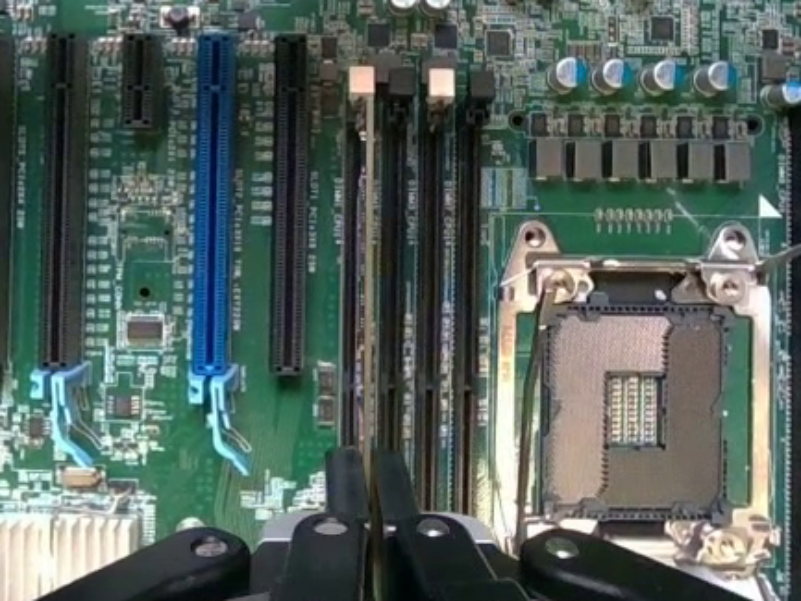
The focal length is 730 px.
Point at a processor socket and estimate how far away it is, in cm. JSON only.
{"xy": [633, 409], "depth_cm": 20.0}
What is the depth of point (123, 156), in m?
0.203
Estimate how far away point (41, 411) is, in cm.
20.0
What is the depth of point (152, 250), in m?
0.202
